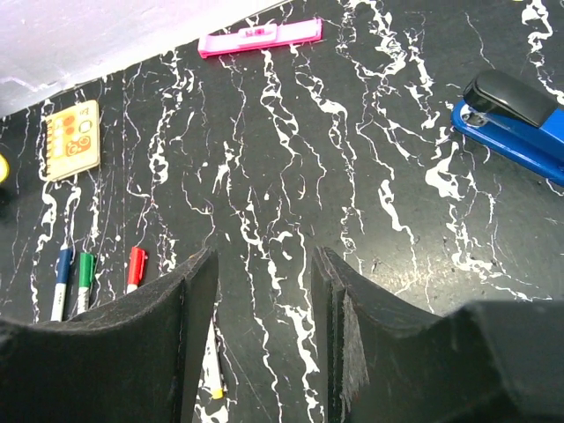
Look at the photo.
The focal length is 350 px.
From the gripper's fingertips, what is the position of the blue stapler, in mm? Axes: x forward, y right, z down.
(130, 189, -99)

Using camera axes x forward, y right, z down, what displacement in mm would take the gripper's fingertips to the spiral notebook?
(320, -278, -135)

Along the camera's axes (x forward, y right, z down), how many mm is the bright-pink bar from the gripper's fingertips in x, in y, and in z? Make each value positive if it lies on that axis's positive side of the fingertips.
(271, -10, -235)

